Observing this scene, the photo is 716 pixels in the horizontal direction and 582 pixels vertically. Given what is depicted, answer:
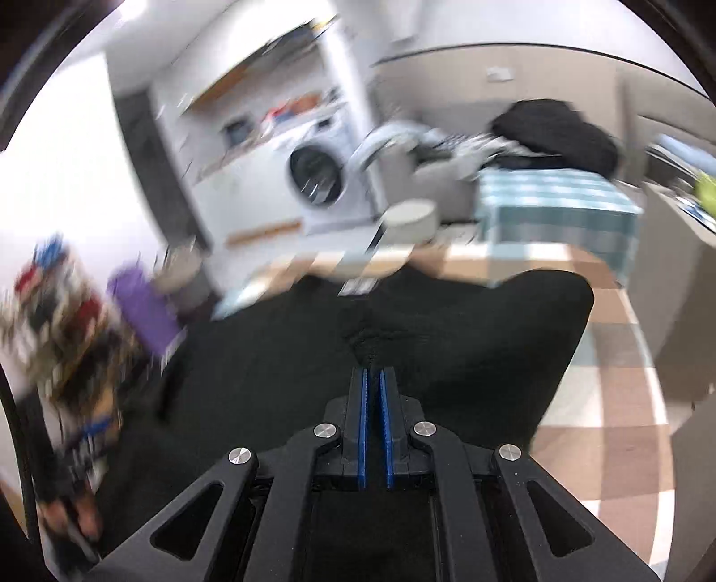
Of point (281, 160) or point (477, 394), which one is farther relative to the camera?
point (281, 160)

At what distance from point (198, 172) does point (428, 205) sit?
9.612 ft

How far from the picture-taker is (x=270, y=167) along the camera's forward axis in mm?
2392

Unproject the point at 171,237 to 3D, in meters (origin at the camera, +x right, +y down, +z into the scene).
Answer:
(-2.472, -0.921, 2.702)

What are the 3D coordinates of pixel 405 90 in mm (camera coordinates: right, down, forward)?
(309, -2050, 1966)

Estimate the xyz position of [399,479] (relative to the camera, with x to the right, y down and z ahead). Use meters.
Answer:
(0.007, 0.045, 0.066)

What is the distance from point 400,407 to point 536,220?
95.4 cm

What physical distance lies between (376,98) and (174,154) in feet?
8.033

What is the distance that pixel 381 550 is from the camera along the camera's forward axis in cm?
13.8

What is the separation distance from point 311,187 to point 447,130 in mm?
1378

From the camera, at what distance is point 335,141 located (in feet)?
6.665

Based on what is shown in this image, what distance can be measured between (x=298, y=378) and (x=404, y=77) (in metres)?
2.887

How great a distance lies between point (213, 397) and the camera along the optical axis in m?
0.320

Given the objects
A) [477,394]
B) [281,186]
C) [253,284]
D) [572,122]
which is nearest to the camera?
[477,394]

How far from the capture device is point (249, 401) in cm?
29.8

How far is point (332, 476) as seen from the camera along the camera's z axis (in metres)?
0.066

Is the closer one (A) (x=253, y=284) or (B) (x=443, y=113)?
(A) (x=253, y=284)

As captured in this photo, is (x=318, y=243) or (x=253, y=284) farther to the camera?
(x=318, y=243)

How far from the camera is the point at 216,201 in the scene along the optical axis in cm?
287.8

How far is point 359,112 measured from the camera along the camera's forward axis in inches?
73.35

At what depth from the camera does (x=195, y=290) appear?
164.9cm

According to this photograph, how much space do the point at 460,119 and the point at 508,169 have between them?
1.164 m

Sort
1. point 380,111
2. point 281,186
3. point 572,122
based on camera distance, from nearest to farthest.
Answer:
point 572,122 < point 380,111 < point 281,186
